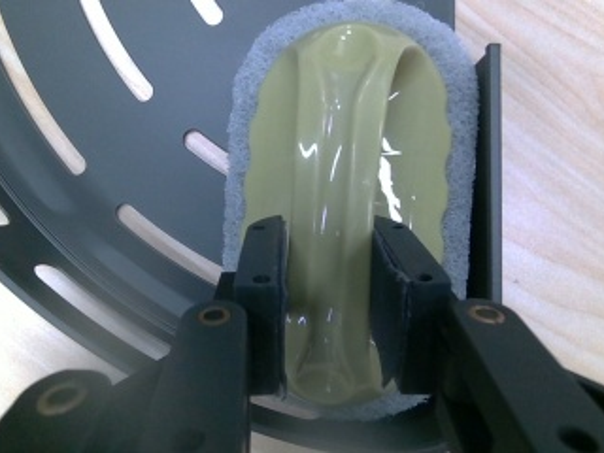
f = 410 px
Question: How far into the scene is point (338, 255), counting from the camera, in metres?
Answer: 0.100 m

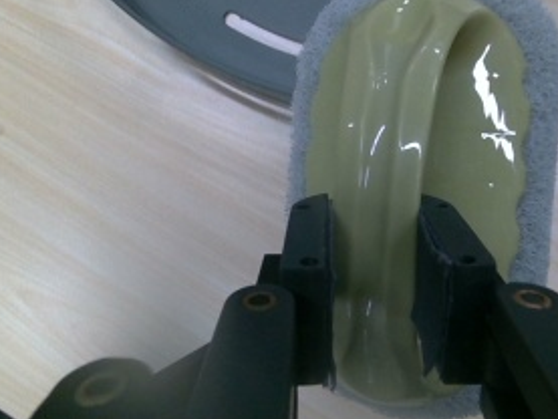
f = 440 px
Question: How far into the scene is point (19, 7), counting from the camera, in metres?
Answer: 0.278 m

